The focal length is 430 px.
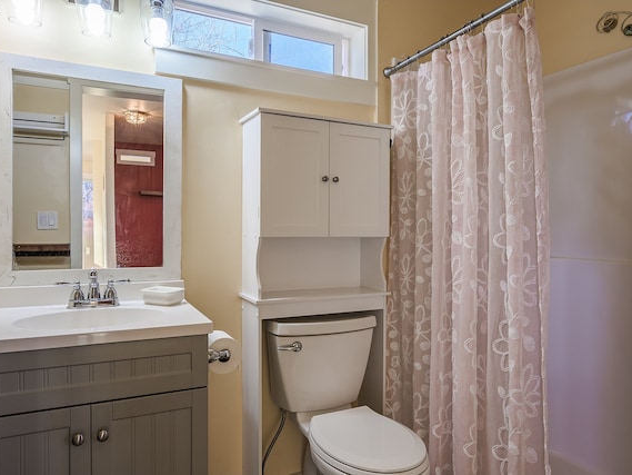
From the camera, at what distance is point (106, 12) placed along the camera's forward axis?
159 cm

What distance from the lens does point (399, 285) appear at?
6.93 feet

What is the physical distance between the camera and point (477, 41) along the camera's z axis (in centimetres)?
167

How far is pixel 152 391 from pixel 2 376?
0.38 m

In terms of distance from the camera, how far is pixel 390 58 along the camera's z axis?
2250 millimetres

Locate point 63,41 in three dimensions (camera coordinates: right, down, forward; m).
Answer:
(-0.97, -0.75, 1.61)

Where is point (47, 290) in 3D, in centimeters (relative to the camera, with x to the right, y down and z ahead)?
(-100, 20, 156)

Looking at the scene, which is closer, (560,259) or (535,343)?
(535,343)

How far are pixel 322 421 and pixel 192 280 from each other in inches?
31.1

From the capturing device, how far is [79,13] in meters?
1.60

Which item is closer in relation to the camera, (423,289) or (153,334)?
(153,334)

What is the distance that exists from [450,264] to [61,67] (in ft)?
5.63

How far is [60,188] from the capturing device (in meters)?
1.60

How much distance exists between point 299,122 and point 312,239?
1.83 feet

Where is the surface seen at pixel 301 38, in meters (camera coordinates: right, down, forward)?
(-0.07, -1.01, 2.17)

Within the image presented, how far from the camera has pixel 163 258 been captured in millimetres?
1748

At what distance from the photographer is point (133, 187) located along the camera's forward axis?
5.66ft

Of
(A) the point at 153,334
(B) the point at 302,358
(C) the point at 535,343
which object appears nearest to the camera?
(A) the point at 153,334

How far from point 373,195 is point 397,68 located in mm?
664

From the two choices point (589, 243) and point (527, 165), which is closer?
point (527, 165)

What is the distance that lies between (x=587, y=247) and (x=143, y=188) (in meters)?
1.99

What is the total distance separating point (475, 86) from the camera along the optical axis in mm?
1671

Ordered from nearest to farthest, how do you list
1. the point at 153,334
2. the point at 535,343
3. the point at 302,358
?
the point at 153,334, the point at 535,343, the point at 302,358
